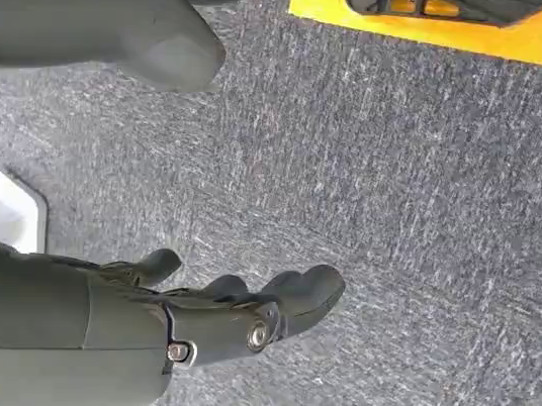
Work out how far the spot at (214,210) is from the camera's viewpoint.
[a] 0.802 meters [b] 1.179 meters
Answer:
a
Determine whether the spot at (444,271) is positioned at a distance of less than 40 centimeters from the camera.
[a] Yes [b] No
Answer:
b
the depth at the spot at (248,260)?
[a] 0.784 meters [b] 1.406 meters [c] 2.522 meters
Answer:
a
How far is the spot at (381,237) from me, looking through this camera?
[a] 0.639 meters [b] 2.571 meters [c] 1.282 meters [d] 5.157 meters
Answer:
a
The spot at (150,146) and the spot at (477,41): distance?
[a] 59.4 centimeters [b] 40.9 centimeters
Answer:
a
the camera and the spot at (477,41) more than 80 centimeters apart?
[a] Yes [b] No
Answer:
b
